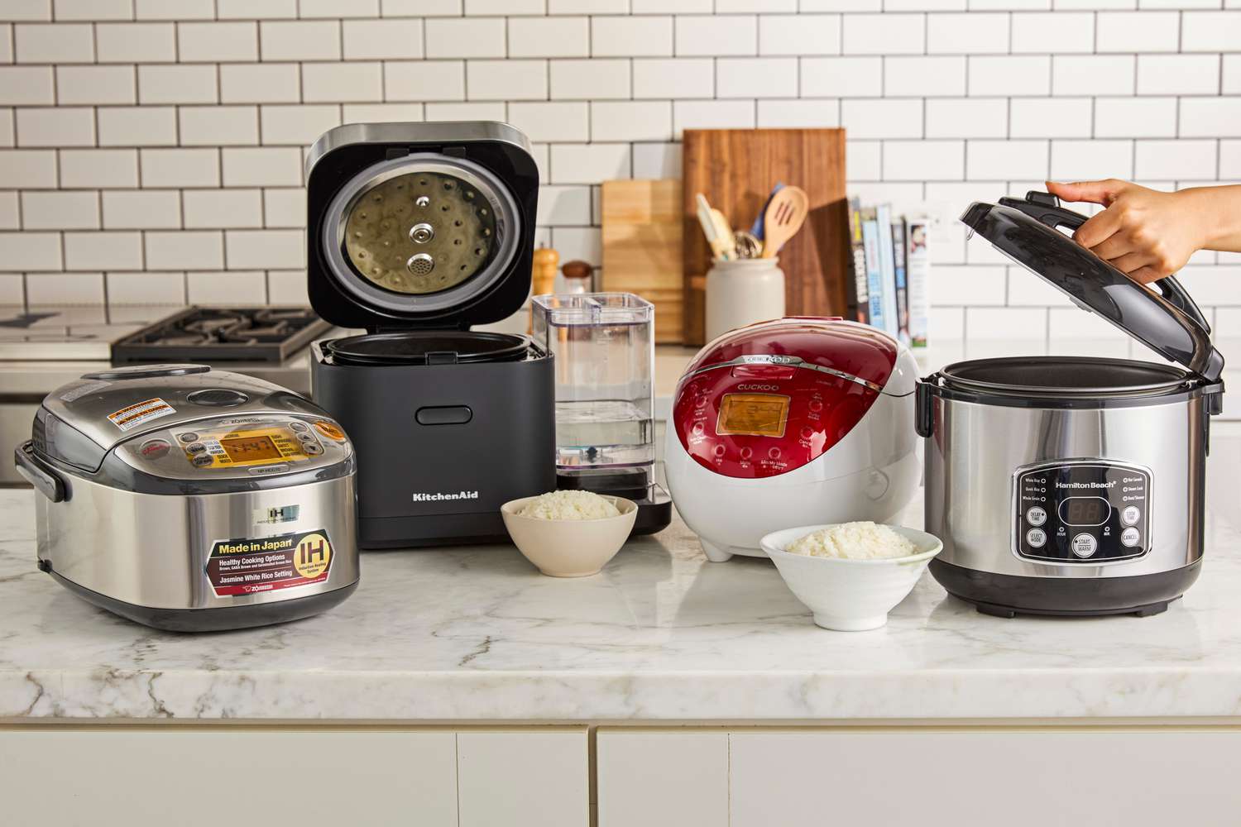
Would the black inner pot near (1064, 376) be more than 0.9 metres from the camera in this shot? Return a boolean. True
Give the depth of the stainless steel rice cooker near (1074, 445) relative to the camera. In camera coordinates, the stainless steel rice cooker near (1074, 445) has a depth of 1.62 metres.
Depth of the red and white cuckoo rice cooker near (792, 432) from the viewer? Judging by eye, the red and white cuckoo rice cooker near (792, 432) is 1.83 metres from the camera.
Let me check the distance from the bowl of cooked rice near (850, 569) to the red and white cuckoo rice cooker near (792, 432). The real-world distance between the bowl of cooked rice near (850, 569) and the red and white cuckoo rice cooker near (792, 432) is approximately 0.24 metres.
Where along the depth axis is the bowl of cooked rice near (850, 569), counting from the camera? Looking through the camera, the bowl of cooked rice near (850, 569) is about 1.62 metres away.
